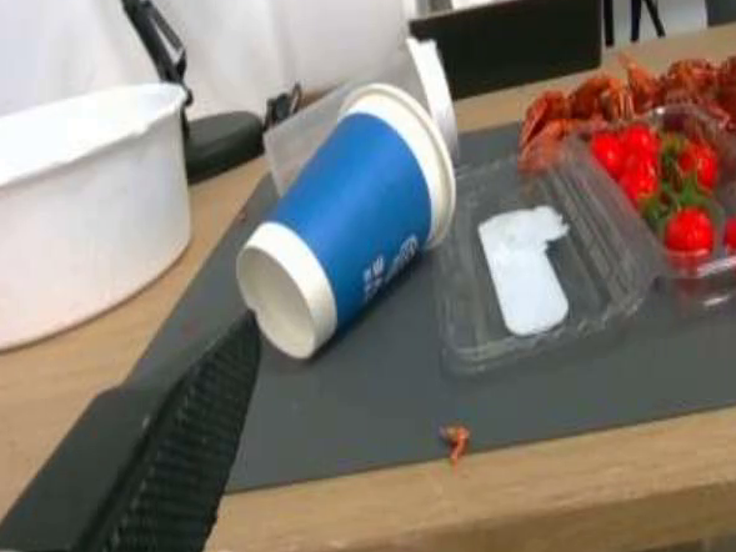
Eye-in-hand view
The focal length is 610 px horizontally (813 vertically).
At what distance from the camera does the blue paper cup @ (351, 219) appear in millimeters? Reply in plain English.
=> 334 mm.
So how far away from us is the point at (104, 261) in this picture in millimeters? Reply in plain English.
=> Maybe 439 mm.
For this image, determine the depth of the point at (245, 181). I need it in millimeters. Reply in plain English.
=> Close to 638 mm.
